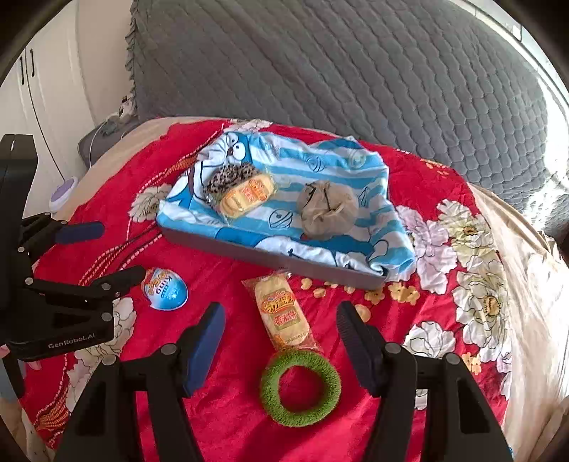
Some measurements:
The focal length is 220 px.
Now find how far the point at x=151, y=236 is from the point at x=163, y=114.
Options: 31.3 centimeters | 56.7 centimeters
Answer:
56.7 centimeters
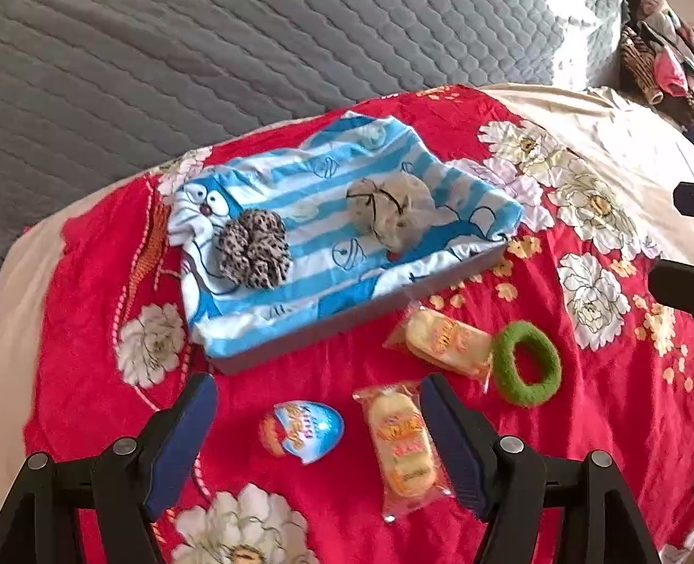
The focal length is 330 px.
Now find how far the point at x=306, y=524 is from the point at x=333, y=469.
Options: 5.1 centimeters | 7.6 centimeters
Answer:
5.1 centimeters
